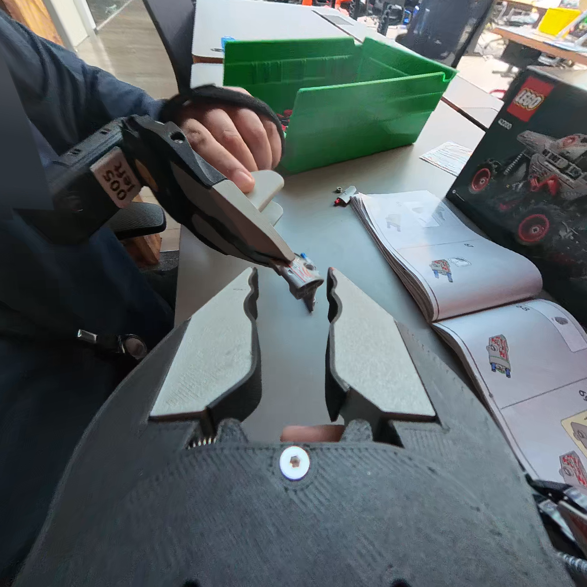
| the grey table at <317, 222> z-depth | 30.2 cm. |
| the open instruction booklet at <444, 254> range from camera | 26.4 cm. |
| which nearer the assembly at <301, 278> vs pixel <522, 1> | The assembly at <301, 278>. |
